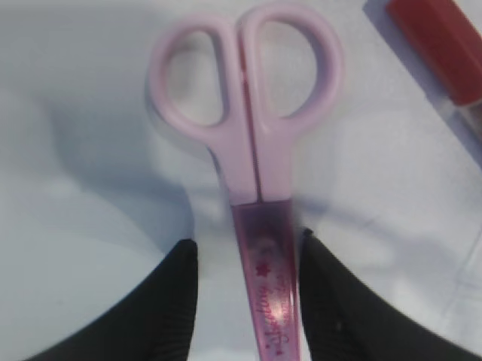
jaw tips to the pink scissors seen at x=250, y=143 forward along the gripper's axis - 0.6 cm
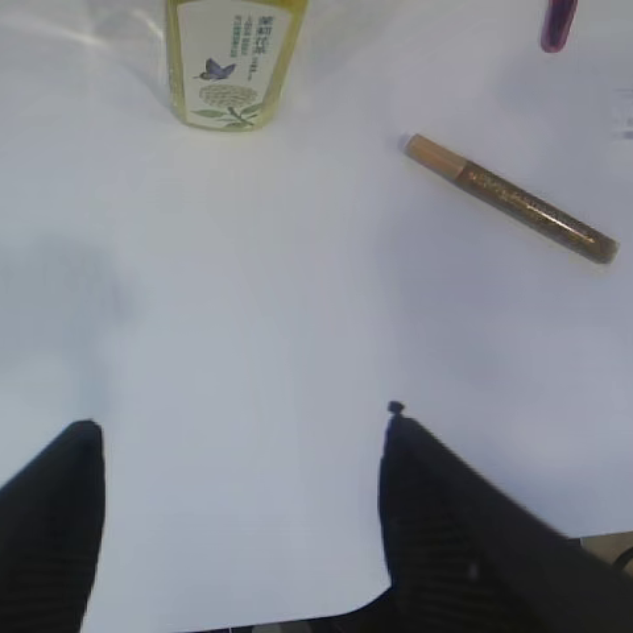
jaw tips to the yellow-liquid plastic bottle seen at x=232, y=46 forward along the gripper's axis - 19.1 cm
